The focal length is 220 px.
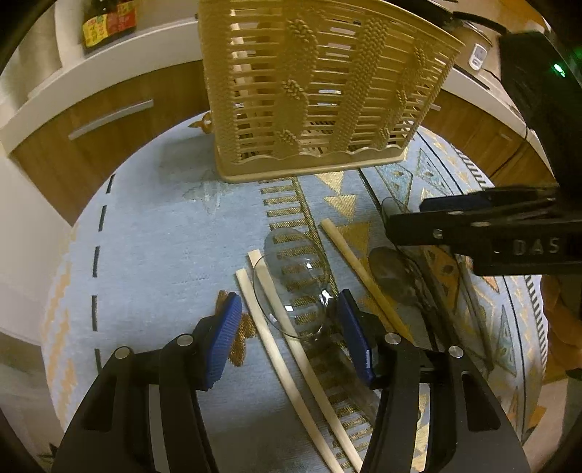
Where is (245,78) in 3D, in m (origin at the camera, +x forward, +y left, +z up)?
(0.098, 0.025, 0.090)

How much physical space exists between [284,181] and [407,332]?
0.146 metres

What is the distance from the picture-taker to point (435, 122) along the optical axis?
353mm

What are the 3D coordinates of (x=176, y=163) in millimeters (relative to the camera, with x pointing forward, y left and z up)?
(176, 104, 71)

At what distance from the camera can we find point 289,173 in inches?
6.89

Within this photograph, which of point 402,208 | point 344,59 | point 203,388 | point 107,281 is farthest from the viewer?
point 402,208

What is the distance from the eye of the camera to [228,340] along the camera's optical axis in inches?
3.75

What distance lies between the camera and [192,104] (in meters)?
0.224

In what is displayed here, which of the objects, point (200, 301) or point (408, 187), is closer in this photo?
point (200, 301)

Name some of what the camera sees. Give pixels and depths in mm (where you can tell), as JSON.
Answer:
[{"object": "slatted basket", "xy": [320, 90], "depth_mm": 117}, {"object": "clear spoon", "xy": [295, 287]}, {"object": "cabinet fronts", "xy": [108, 119]}]

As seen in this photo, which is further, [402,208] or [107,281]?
[402,208]

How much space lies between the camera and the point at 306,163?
173 millimetres

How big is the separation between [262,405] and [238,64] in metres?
0.187

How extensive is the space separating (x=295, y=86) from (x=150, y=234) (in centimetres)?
14.2

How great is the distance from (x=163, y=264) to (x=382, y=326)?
13.7 centimetres

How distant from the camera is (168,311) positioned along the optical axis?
121 mm

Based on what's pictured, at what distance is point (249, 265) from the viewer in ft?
0.463

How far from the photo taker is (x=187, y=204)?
158 mm
